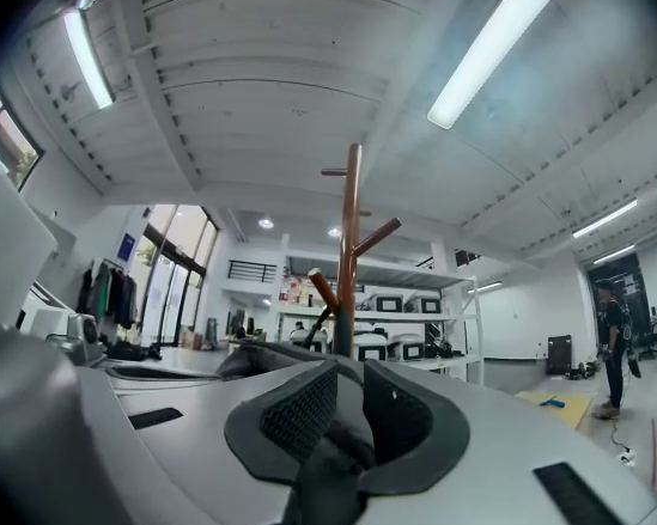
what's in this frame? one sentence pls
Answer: A wrist or gripper camera view of a bright workshop-like room, with dark gripper jaws in front of an upright brown post with pegs.
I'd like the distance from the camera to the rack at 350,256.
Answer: The depth of the rack at 350,256 is 30cm.
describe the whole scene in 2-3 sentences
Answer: It's a wide-angle view of a white indoor space with a beamed ceiling and long strip lights. Dark textured gripper jaws sit at the bottom with a brown pegged post just beyond them, and white shelving holding bins is behind it. Clothes hang near tall windows on the left, and a person in dark clothes stands on the right.
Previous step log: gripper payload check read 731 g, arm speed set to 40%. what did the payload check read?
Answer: The payload check read 731 g.
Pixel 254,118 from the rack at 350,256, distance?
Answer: The rack at 350,256 lies at a distance from pixel 254,118 of about 175cm.
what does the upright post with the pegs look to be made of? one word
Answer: Wood
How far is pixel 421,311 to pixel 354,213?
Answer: Straight-line distance, pixel 421,311 to pixel 354,213: 145cm.
